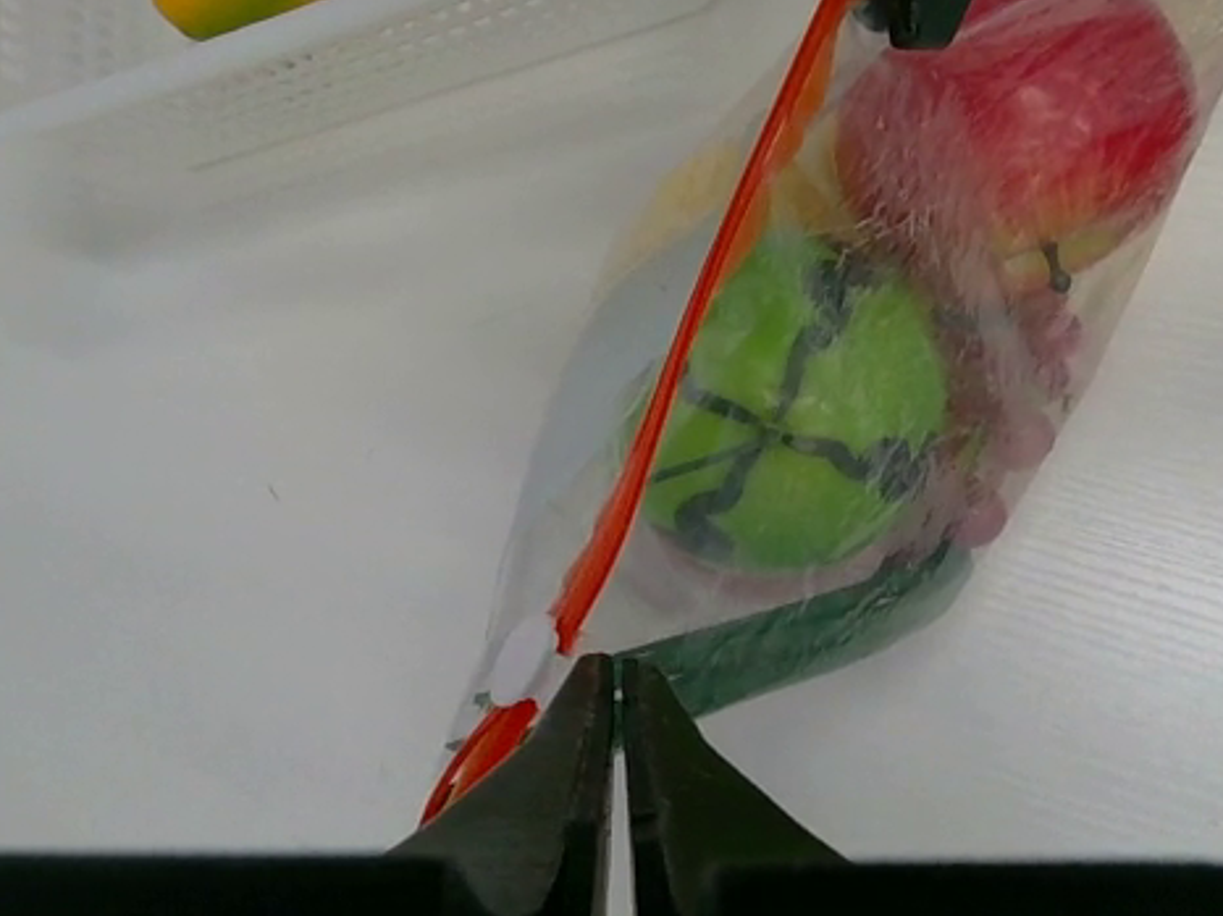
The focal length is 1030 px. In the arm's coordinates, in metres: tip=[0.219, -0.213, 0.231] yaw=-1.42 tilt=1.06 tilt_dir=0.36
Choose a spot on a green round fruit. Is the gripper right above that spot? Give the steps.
Green round fruit: at (807, 413)
Where the gripper would land: (844, 708)
Offset right in the image ≈ 0.016 m (measured in the arm's xy plane; from this camera angle, the point appears left of the landing spot)
Offset up in the image ≈ 0.058 m
Image right, in the arm's axes = (cos(yaw), sin(yaw)) = (cos(-1.42), sin(-1.42)) = (0.150, -0.989)
Image up, in the arm's axes = (-sin(yaw), cos(yaw)) = (0.989, 0.150)
Move = offset right * image right + offset up * image up = 0.016 * (0.150, -0.989) + 0.058 * (0.989, 0.150) = (0.060, -0.007) m
Target = tip + move = (0.219, -0.213) + (0.060, -0.007) = (0.279, -0.220) m
Distance to move = sqrt(0.060^2 + (-0.007)^2) = 0.060 m
Lined up (within 0.02 m)? 0.060 >= 0.02, so no
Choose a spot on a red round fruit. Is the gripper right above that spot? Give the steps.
Red round fruit: at (1016, 101)
Where the gripper would land: (844, 708)
Offset right in the image ≈ 0.059 m
Offset up in the image ≈ 0.116 m
Image right, in the arm's axes = (cos(yaw), sin(yaw)) = (cos(-1.42), sin(-1.42)) = (0.150, -0.989)
Image up, in the arm's axes = (-sin(yaw), cos(yaw)) = (0.989, 0.150)
Move = offset right * image right + offset up * image up = 0.059 * (0.150, -0.989) + 0.116 * (0.989, 0.150) = (0.124, -0.041) m
Target = tip + move = (0.219, -0.213) + (0.124, -0.041) = (0.343, -0.254) m
Distance to move = sqrt(0.124^2 + (-0.041)^2) = 0.131 m
Lined up (within 0.02 m)? 0.131 >= 0.02, so no
